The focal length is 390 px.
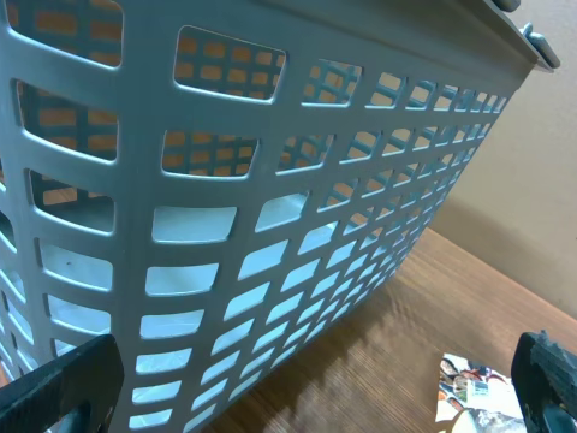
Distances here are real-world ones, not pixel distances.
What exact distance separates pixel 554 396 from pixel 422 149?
15.9 cm

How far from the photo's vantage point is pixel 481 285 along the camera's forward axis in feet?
1.733

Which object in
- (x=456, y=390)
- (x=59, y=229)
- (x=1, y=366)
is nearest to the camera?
(x=59, y=229)

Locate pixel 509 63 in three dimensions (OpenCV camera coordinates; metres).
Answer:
(0.133, -0.092, 0.223)

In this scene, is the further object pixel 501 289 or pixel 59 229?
pixel 501 289

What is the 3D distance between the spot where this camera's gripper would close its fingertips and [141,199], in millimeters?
59

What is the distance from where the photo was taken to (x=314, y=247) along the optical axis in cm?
18.5

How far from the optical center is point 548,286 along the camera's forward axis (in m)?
0.545

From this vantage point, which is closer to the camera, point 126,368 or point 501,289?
point 126,368

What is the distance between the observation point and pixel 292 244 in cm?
16.7

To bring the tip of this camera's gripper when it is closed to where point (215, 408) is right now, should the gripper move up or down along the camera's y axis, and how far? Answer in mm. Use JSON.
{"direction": "down", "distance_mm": 76}

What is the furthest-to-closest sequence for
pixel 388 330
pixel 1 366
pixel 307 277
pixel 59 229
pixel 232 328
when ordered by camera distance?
pixel 388 330 → pixel 1 366 → pixel 307 277 → pixel 232 328 → pixel 59 229

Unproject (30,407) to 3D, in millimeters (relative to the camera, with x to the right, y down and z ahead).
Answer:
(-44, 33, 71)

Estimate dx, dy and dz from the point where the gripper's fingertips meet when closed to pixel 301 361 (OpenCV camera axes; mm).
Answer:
(4, 89, 236)

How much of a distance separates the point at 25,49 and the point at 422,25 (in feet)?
0.384

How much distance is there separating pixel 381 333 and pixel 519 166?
13.75 inches

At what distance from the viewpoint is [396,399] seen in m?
0.319

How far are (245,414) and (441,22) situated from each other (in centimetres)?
26.7

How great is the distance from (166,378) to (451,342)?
33.6 cm

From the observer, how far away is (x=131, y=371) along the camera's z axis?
14.4 centimetres

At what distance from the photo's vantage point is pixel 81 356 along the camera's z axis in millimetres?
84

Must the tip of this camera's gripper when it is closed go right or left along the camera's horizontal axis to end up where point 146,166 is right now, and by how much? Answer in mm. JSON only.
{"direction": "left", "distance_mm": 41}

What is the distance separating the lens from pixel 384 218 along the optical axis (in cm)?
23.8

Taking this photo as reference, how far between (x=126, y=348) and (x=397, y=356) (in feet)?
0.962

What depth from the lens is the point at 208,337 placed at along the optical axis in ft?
0.543

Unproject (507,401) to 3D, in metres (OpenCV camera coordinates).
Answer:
(0.190, 0.160, 0.321)

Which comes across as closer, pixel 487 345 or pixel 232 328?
pixel 232 328
